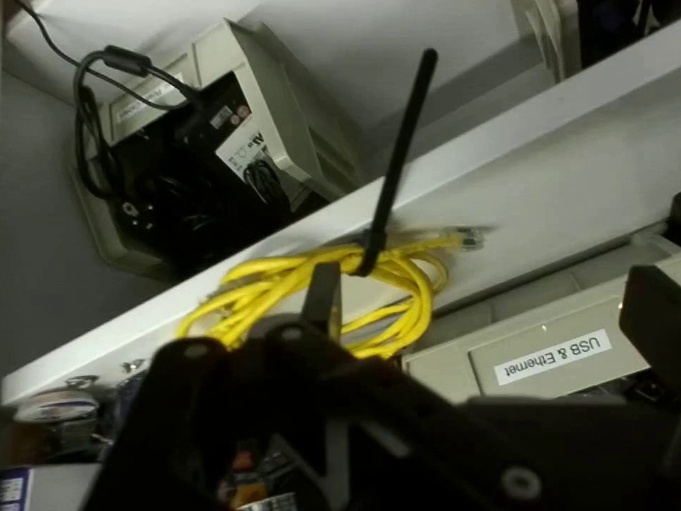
> Tell me the distance from the camera to the bin near (297, 107). I need it in cm. Number only.
50.7
> How much distance separates the camera from the box near (532, 333) in cm? Number only.
30.7
> Of the black adapter near (203, 141) and the bench near (546, 177), which has the smaller depth?
bench
> Give the 3D distance separating pixel (611, 28) and the bench near (546, 177). I need it in cm. Number only.
30.4
> In this photo, does pixel (543, 187) lie less than 40 centimeters from the point the shot was taken from? Answer yes or no.
yes
> Of pixel (611, 28) and pixel (492, 475), which is a longer way from the camera?
pixel (611, 28)
> If you stretched a string from the black adapter near (203, 141) straight to the box near (532, 333), how long would it be in cm? Number only.
30.8
> Okay, pixel (372, 307) versus pixel (38, 27): which one's closer to the camera?
pixel (372, 307)
